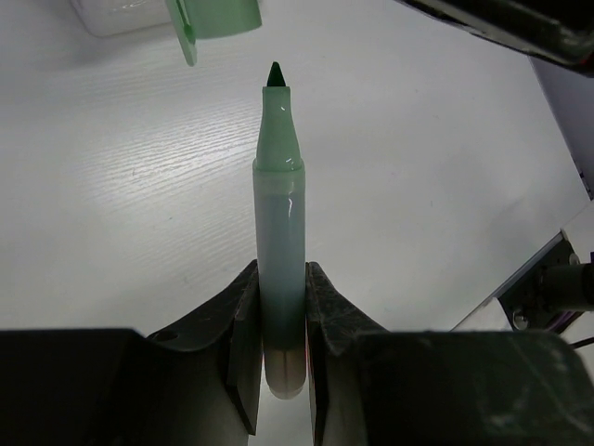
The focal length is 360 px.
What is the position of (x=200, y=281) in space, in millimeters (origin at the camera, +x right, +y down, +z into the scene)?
(-83, 44, 304)

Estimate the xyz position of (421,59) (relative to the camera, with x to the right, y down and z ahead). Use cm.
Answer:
(16.5, -22.9, 48.8)

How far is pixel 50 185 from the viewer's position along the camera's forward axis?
266mm

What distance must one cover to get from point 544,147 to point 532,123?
0.146 feet

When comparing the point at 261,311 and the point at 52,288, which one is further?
the point at 52,288

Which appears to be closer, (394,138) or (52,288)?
(52,288)

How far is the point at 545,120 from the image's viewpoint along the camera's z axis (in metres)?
0.608

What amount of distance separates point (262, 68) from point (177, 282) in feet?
0.752

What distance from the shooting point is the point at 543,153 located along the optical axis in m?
0.588

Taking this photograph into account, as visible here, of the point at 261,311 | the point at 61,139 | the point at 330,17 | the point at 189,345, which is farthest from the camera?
the point at 330,17

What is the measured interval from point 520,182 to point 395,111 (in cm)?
24.5

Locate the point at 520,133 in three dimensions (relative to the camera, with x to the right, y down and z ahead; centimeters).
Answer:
(34.8, -14.9, 56.7)

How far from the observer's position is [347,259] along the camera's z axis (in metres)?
0.376

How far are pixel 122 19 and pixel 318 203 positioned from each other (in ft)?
0.763

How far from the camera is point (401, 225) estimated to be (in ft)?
1.371

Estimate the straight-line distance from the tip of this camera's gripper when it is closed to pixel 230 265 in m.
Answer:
0.178

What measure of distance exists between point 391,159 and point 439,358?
0.417 meters

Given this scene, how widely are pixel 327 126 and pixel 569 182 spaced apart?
479mm

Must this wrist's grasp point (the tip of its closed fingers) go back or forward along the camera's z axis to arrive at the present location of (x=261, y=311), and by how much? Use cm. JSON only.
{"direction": "back", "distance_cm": 5.9}

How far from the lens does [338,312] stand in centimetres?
9.0

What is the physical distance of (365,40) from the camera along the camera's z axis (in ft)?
1.460

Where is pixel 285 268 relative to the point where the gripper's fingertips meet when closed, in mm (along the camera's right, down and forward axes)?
(2, -5, -46)

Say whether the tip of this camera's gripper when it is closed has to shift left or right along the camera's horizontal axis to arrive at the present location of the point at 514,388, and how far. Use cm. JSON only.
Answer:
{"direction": "right", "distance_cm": 2.5}

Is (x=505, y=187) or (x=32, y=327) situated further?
(x=505, y=187)

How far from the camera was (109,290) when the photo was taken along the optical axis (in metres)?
0.272

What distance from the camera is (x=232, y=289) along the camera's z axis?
0.349 feet

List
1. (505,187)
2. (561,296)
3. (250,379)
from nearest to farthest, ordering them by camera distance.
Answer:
(250,379), (561,296), (505,187)
